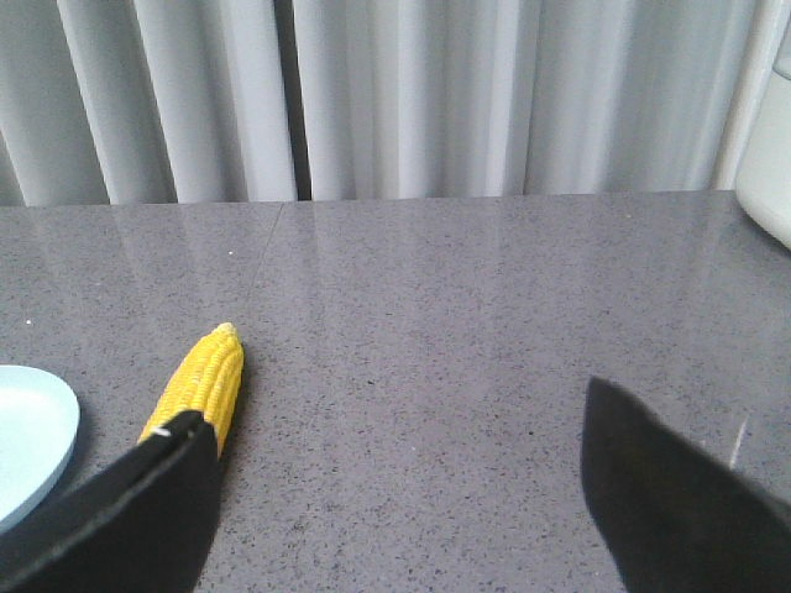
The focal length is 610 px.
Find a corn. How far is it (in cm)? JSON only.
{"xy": [204, 386], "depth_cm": 40.6}
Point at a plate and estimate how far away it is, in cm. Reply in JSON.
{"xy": [40, 410], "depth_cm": 44.1}
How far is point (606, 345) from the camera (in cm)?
50.9
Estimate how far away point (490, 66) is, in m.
0.705
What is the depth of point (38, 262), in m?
0.651
